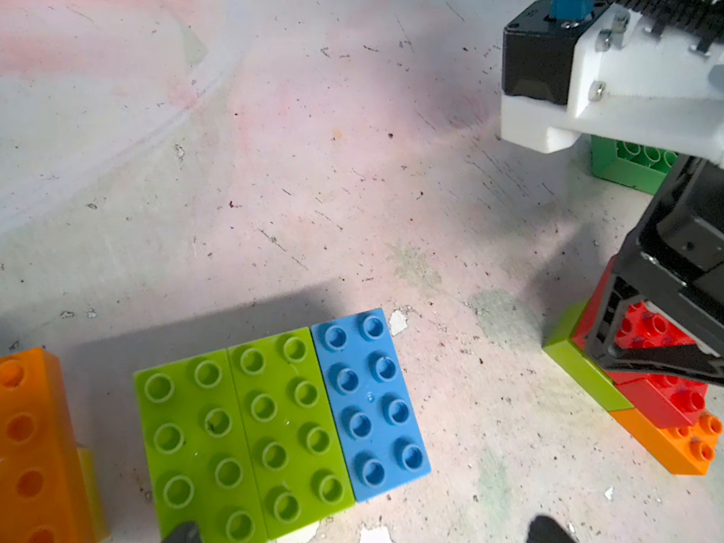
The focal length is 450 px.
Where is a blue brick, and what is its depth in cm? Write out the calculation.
Location: (368, 395)
Opposite edges: (333, 414), (408, 393)
Span in the image = √((408 − 333)² + (414 − 393)²) = 78 px
True span ≈ 3.1 cm
Depth = focal length × true span / span in the image = 450 × 3.1 / 78 = 17.9 cm
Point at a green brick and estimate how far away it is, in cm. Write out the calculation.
Location: (300, 470)
Opposite edges: (249, 443), (334, 421)
Span in the image = √((334 − 249)² + (443 − 421)²) = 88 px
True span ≈ 3.1 cm
Depth = focal length × true span / span in the image = 450 × 3.1 / 88 = 15.9 cm
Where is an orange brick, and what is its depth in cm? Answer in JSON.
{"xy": [13, 490], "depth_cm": 13.7}
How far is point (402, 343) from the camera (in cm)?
22.8
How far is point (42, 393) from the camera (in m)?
0.147
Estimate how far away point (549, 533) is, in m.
0.086
